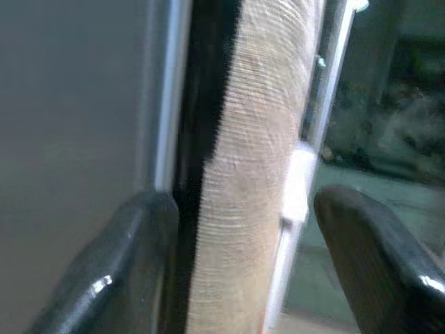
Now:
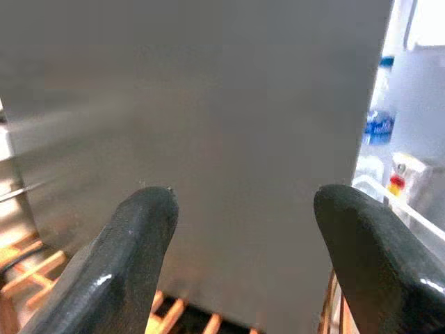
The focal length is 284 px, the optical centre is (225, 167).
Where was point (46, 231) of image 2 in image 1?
out of view
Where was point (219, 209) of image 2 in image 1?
out of view
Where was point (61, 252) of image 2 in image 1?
out of view
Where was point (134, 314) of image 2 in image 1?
on the gripper
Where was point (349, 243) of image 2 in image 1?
on the gripper
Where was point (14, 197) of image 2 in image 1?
out of view
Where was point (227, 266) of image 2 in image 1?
out of view
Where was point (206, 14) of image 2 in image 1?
out of view
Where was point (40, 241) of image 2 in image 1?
out of view
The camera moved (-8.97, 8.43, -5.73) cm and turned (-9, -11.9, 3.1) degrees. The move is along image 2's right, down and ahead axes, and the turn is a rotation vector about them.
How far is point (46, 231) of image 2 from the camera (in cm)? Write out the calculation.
Same point in image 1: out of view, so can't triangulate
Estimated depth ≈ 40.8 cm
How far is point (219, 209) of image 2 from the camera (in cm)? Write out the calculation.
Same point in image 1: out of view, so can't triangulate
Estimated depth ≈ 27.3 cm
